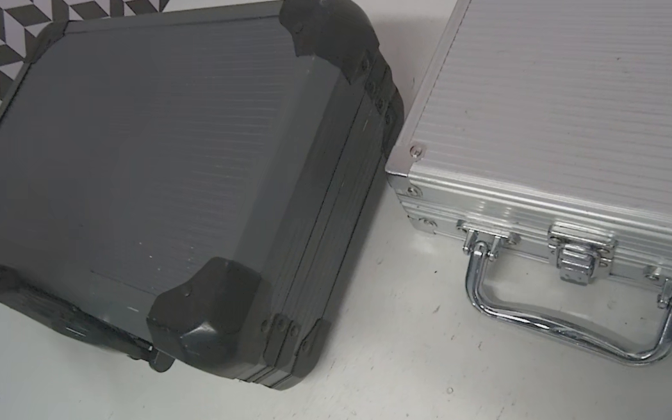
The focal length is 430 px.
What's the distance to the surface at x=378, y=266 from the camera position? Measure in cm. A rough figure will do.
28
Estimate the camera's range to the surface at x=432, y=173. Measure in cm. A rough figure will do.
22
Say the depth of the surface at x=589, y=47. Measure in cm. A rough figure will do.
22
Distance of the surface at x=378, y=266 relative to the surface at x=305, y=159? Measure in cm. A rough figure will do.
9
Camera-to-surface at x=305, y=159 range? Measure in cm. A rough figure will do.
22
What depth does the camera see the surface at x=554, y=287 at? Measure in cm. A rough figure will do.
24
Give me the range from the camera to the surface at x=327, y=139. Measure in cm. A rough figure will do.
24
